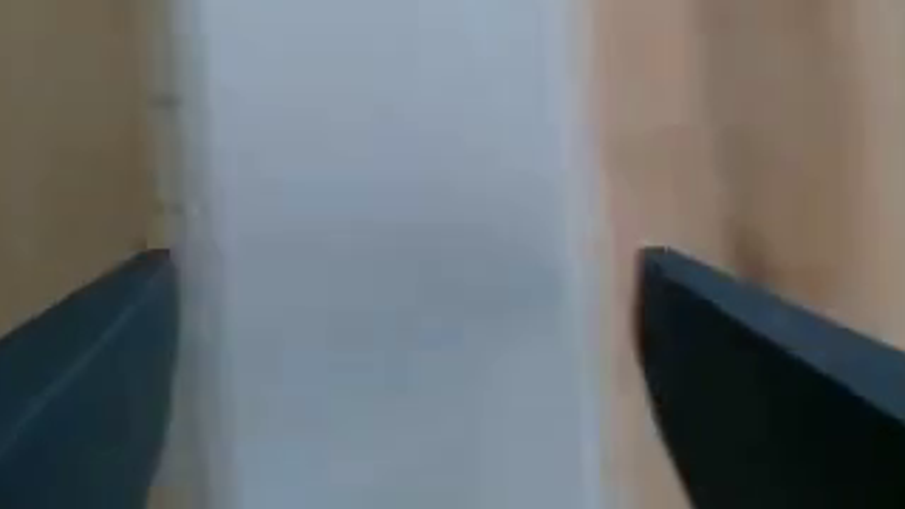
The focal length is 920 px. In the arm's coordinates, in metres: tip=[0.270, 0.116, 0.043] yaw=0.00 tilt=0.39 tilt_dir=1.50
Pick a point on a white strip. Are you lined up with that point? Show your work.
White strip: pixel (388, 205)
Going straight down, the gripper lands at: (379, 252)
Offset right in the image ≈ 0.002 m
Offset up in the image ≈ 0.008 m
Image right, in the arm's axes = (cos(yaw), sin(yaw)) = (cos(0.00), sin(0.00)) = (1.000, 0.000)
Image up, in the arm's axes = (-sin(yaw), cos(yaw)) = (0.000, 1.000)
Move = offset right × image right + offset up × image up = 0.002 × (1.000, 0.000) + 0.008 × (0.000, 1.000) = (0.002, 0.008) m
Target = tip + move = (0.270, 0.116) + (0.002, 0.008) = (0.272, 0.124) m
Length of the move = √(0.002² + 0.008²) = 0.008 m
Lined up (within 0.02 m)? 0.008 < 0.02, so yes
